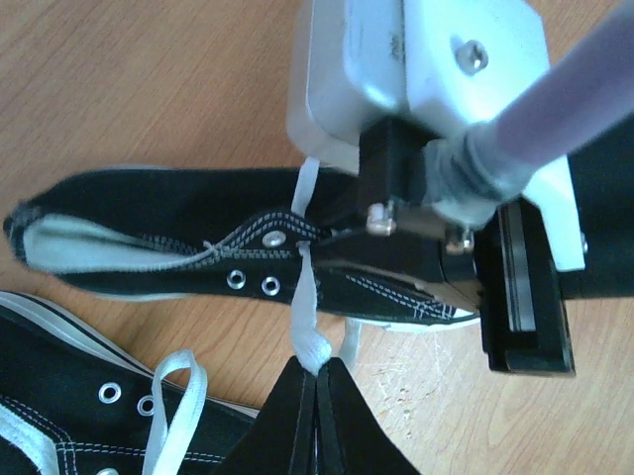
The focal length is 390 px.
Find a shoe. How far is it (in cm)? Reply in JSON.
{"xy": [124, 233], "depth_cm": 16.2}
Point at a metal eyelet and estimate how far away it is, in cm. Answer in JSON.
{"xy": [111, 390], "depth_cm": 16.9}
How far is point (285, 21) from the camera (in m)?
0.23
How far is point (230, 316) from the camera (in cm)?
21.5
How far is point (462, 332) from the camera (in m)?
0.25
